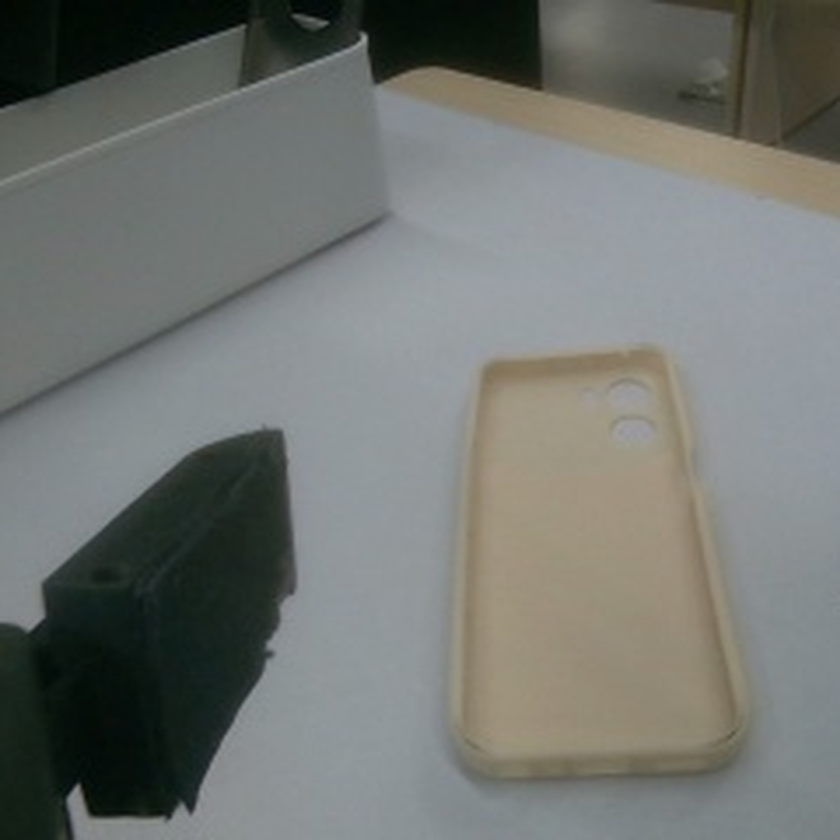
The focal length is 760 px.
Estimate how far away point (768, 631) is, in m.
0.22
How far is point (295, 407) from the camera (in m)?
0.32
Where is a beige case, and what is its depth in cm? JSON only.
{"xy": [600, 561], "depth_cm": 24.9}
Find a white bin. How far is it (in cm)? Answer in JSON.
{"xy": [82, 225], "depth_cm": 32.3}
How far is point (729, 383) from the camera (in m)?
0.30
